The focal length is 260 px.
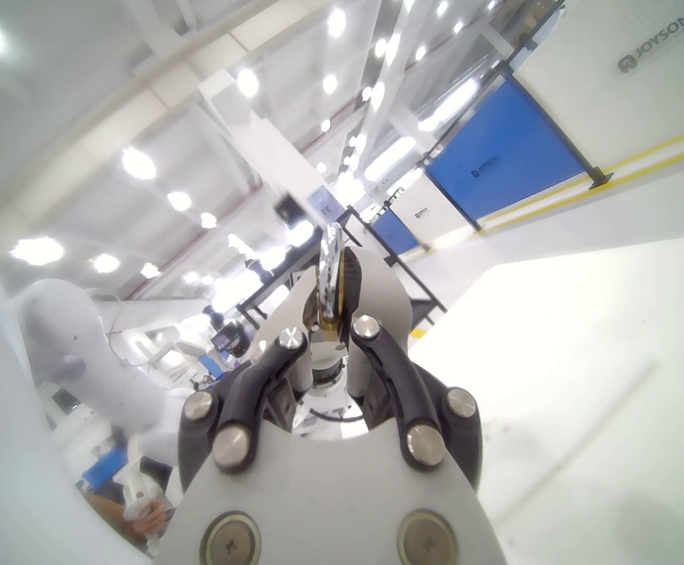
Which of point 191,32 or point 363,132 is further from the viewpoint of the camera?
point 363,132

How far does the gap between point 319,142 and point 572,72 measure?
13.596 ft

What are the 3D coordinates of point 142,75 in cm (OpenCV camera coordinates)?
(-189.3, -194.4, 235.6)

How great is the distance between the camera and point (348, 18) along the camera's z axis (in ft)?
10.74

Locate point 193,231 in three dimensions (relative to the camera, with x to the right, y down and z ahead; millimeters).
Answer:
(-2692, -790, 4827)

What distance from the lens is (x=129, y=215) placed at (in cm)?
360.3

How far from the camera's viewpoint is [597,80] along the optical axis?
138.0cm

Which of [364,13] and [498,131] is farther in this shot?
[364,13]

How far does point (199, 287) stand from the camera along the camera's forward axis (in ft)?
19.51

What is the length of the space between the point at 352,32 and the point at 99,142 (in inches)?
139.01

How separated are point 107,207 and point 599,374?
456.0 centimetres

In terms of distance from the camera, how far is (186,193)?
157.93 inches

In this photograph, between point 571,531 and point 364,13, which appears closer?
point 571,531

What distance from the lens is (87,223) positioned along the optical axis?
3.23 m

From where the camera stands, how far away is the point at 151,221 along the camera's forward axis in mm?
3971

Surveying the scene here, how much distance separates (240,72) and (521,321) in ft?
12.30

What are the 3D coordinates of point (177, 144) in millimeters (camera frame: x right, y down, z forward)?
(-2046, -1671, 3244)

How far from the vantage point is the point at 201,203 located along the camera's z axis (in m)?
4.41

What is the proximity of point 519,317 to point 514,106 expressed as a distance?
2.27 meters

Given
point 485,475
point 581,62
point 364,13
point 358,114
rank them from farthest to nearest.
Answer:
point 358,114 > point 364,13 > point 581,62 > point 485,475

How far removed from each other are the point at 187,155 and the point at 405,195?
10.158ft

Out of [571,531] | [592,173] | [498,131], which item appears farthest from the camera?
[498,131]

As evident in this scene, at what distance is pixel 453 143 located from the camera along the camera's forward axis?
101.21 inches
